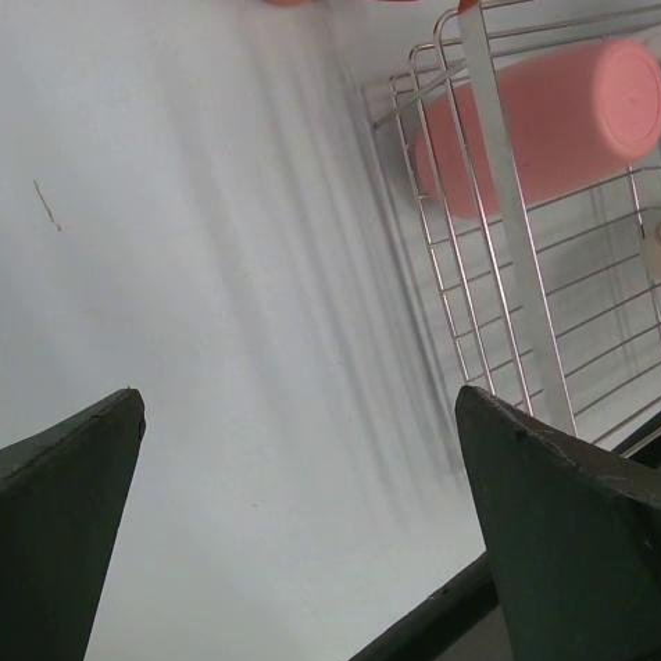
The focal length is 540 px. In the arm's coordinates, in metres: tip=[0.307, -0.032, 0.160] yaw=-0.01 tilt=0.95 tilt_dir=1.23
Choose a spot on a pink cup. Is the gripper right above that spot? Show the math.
Pink cup: pixel (585, 107)
Where the gripper would land: (186, 372)
Gap right in the picture ≈ 0.145 m
Gap up in the picture ≈ 0.114 m
Picture right, in the arm's axes = (cos(yaw), sin(yaw)) = (cos(-0.01), sin(-0.01)) = (1.000, -0.010)
Picture up, in the arm's axes = (-sin(yaw), cos(yaw)) = (0.010, 1.000)
Move = gap right * picture right + gap up * picture up = 0.145 * (1.000, -0.010) + 0.114 * (0.010, 1.000) = (0.146, 0.113) m
New position = tip + move = (0.307, -0.032) + (0.146, 0.113) = (0.453, 0.081) m
Length of the move = sqrt(0.146^2 + 0.113^2) = 0.185 m
Lined up (within 0.02 m)? 0.185 >= 0.02, so no
